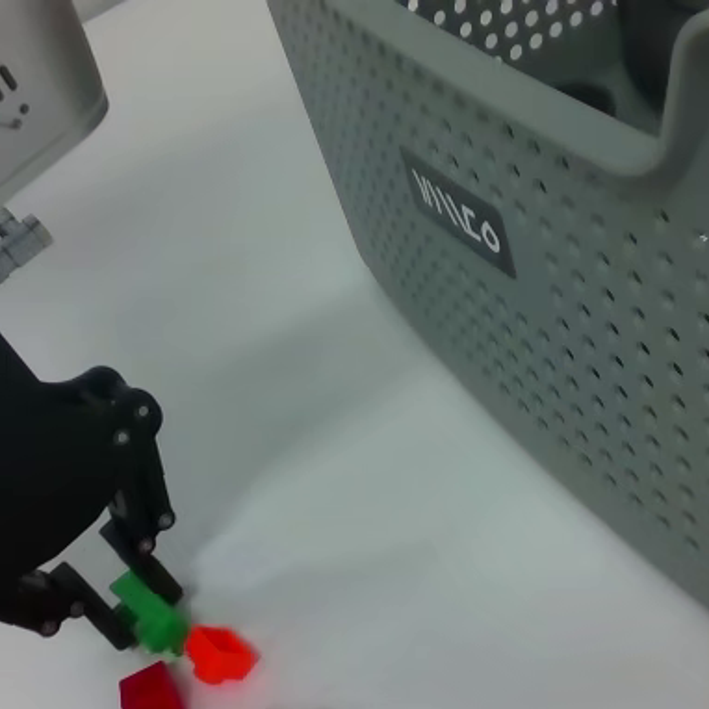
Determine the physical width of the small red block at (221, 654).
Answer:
To fit around the small red block at (221, 654), the fingers should spread 2.1 centimetres.
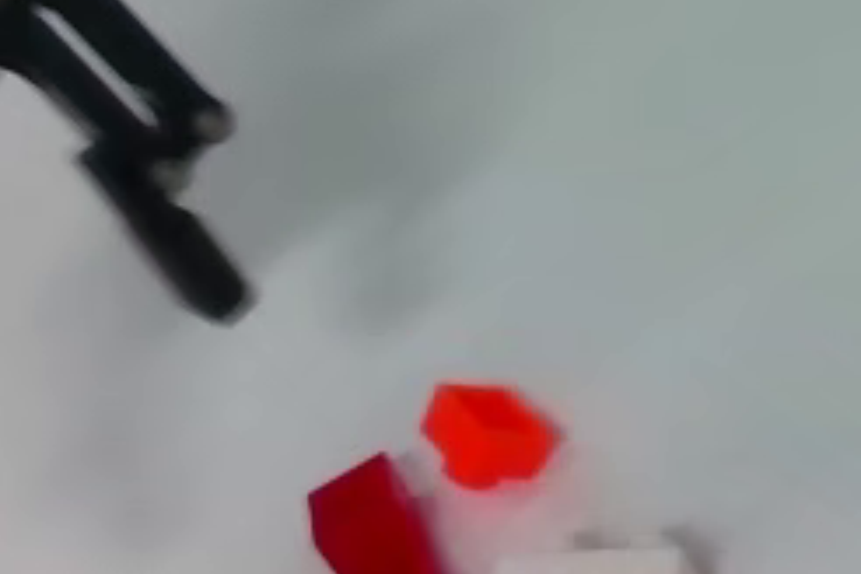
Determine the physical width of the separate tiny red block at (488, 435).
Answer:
To fit around the separate tiny red block at (488, 435), the fingers should spread 2.2 centimetres.
